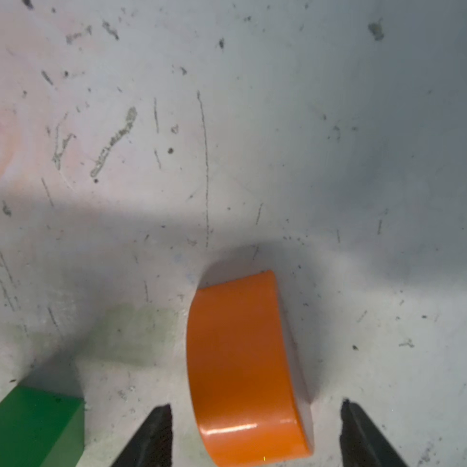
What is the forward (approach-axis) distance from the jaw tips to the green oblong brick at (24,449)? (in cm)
1.4 cm from the fingertips.
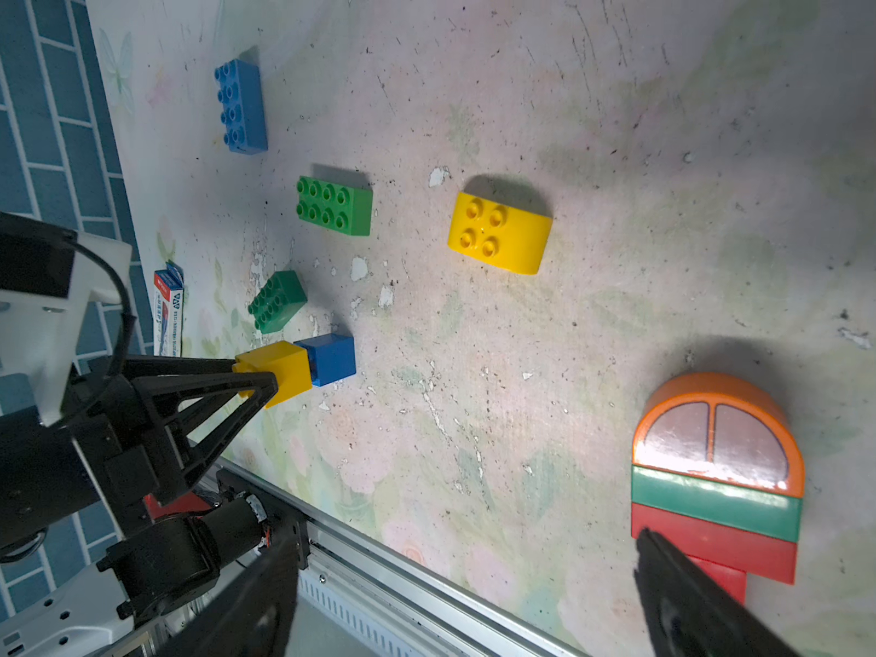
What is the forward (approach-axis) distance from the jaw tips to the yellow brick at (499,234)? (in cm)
15.2 cm from the fingertips.
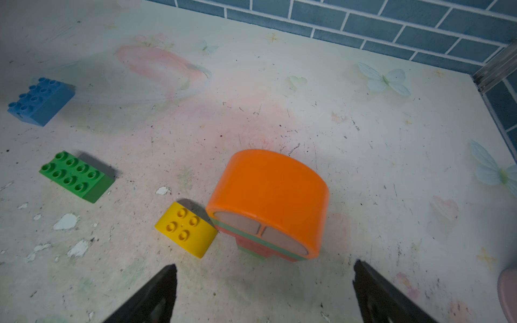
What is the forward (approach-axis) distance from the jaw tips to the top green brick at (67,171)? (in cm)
12.5 cm from the fingertips.
